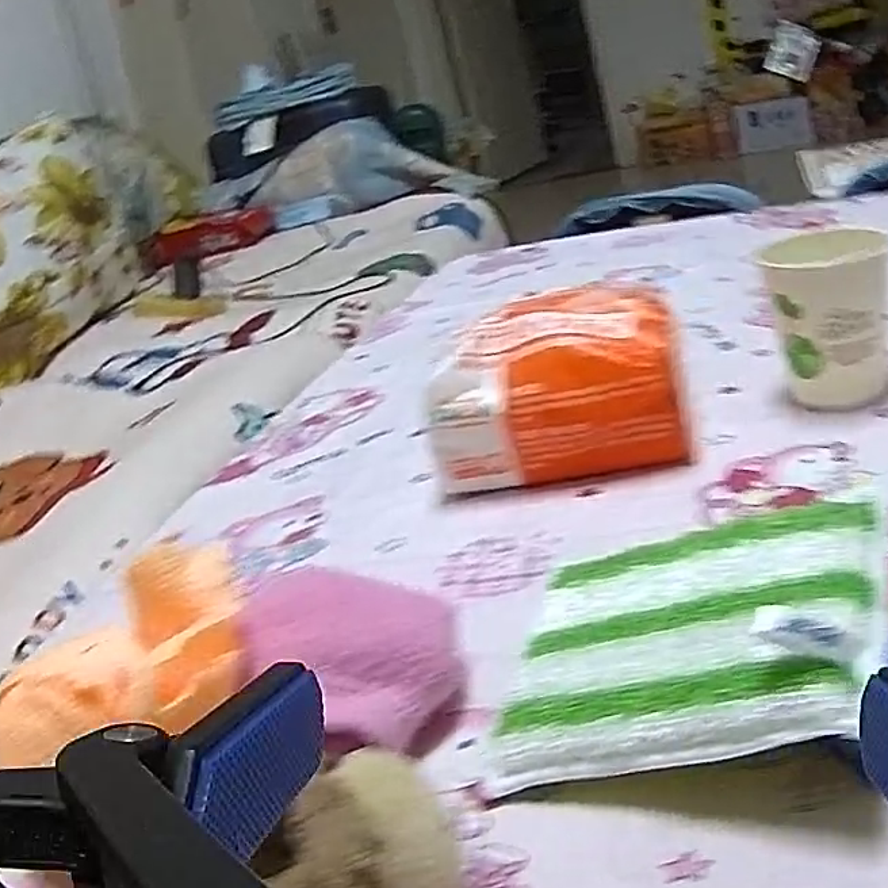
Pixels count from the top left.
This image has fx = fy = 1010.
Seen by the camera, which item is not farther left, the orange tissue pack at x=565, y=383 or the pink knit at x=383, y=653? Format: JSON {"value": "the orange tissue pack"}
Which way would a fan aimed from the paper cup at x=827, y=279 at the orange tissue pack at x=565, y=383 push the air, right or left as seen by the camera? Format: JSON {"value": "left"}
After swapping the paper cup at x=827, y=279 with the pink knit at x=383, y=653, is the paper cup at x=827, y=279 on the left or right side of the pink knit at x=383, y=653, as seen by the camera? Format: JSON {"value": "left"}
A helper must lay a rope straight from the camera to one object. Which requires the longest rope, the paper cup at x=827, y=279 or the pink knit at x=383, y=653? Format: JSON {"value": "the paper cup"}
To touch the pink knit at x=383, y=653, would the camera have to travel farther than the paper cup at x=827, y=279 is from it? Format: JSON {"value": "no"}
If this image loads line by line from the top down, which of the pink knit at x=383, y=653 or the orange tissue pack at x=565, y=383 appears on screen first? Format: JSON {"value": "the orange tissue pack"}
